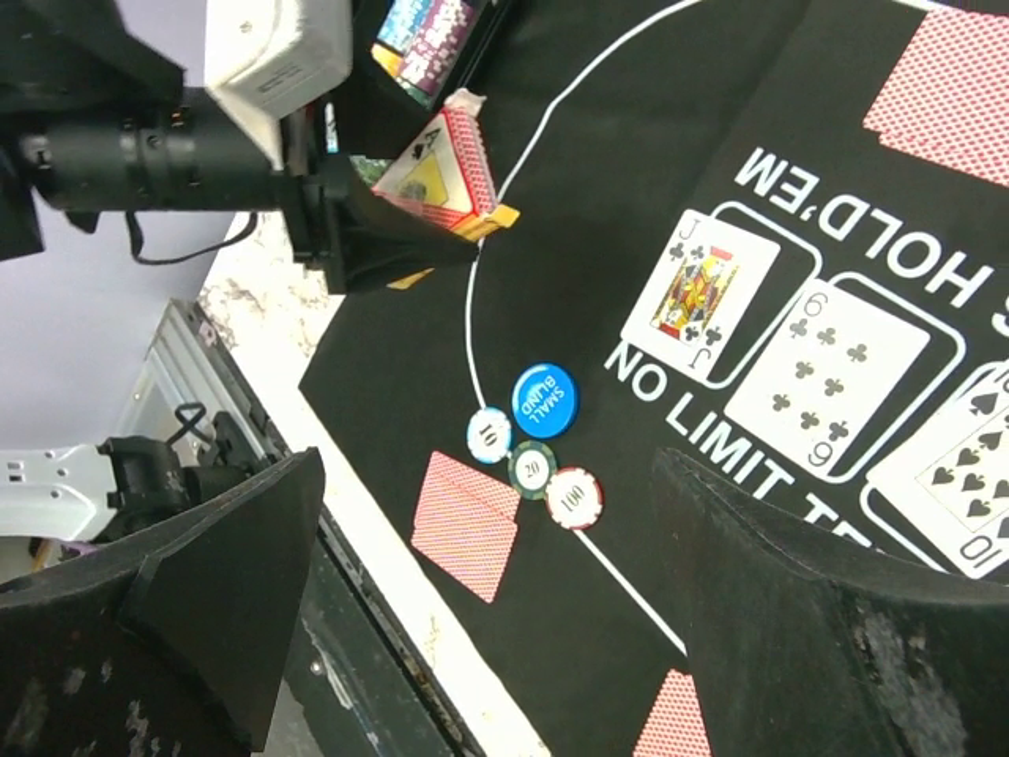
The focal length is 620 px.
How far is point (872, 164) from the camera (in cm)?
31.7
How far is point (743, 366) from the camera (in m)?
0.347
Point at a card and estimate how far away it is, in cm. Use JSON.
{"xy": [836, 358], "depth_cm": 31.9}
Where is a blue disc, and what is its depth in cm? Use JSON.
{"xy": [544, 395], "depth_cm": 41.9}
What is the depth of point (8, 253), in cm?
26.2
